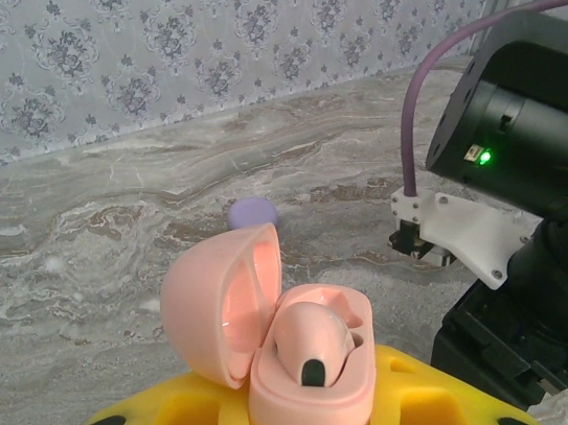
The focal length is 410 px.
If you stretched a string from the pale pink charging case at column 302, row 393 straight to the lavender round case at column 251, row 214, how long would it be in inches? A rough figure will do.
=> Roughly 14in
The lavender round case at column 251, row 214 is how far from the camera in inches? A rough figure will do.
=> Roughly 16in
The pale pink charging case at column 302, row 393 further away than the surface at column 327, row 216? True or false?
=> False
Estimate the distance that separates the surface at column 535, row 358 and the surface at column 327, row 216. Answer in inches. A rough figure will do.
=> Roughly 10in
